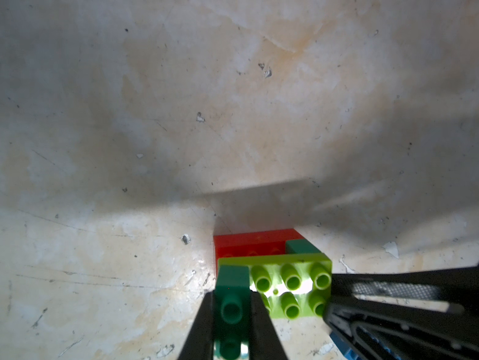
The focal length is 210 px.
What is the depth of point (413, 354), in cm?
10.1
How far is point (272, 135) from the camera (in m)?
0.15
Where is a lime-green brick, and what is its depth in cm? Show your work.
Pixel: (290, 277)
Edge pixels: (274, 255), (277, 318)
Size in the image = √((277 − 274)² + (318 − 255)²) = 63 px
Physical size ≈ 3.3 cm
Distance from the camera = focal length × physical size ÷ size in the image = 210 × 3.3 ÷ 63 = 11.0 cm
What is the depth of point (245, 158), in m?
0.15
